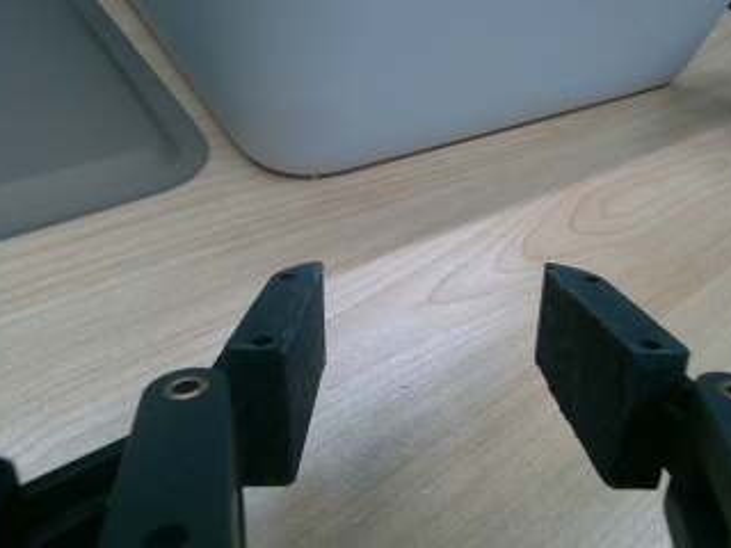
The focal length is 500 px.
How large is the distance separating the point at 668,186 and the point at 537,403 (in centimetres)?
15.0

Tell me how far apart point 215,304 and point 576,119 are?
0.692 ft

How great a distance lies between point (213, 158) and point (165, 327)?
0.08m

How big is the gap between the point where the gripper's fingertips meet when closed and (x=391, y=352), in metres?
0.04

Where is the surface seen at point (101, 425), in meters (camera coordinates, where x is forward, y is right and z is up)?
(0.121, -0.063, -0.037)

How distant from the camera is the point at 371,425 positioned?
130 mm

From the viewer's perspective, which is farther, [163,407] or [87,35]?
[87,35]

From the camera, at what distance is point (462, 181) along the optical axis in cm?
20.6

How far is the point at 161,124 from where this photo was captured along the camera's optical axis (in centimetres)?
20.1

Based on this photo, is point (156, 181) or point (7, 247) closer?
point (7, 247)

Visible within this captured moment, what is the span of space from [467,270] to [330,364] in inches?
2.42

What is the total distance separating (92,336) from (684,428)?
137 mm

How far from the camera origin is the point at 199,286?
15.3 centimetres

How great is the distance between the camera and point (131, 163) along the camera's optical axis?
0.18m

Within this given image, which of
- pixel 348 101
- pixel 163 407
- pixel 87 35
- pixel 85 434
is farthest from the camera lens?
pixel 87 35

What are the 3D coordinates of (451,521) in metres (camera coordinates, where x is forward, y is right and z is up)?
(0.116, 0.020, -0.059)

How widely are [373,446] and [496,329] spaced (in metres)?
0.06

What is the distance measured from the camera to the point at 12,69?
0.21 m

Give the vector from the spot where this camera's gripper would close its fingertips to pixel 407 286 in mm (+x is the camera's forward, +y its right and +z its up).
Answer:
(51, 0, 3)

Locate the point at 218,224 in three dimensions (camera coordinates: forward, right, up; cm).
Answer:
(17.1, -5.0, 1.7)

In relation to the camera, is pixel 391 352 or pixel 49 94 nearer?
pixel 391 352

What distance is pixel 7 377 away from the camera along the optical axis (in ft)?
0.41

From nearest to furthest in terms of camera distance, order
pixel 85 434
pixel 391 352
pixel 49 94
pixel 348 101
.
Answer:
1. pixel 85 434
2. pixel 391 352
3. pixel 348 101
4. pixel 49 94

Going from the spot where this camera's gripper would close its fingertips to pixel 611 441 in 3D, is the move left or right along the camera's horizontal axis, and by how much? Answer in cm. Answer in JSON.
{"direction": "right", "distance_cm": 2.3}

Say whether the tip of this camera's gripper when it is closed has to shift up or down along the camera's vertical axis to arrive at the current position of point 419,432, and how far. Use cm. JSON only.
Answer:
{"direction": "down", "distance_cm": 3.4}

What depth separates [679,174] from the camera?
9.29 inches

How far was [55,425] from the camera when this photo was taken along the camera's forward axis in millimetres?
120
